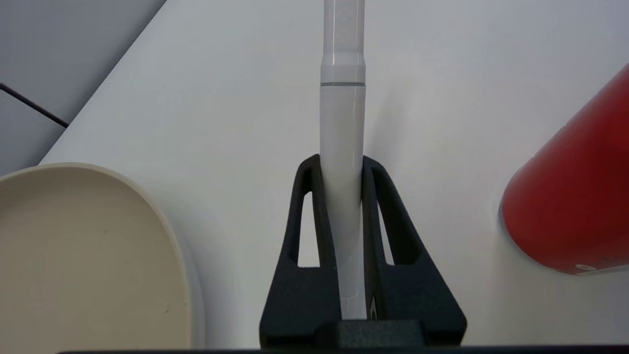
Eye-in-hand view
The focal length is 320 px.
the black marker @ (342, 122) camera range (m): 0.110
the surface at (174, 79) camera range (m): 0.263
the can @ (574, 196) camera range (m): 0.107
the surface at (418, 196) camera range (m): 0.178
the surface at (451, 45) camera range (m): 0.216
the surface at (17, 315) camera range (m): 0.195
